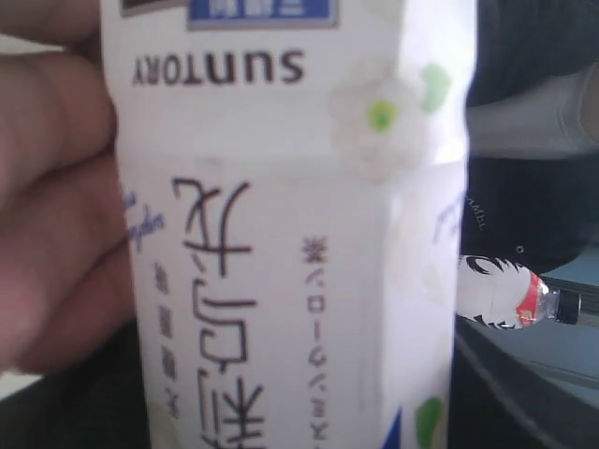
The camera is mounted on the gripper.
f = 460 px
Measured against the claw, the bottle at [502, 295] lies right.
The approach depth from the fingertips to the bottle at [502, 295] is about 27.0 cm.
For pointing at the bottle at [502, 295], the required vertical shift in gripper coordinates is down.
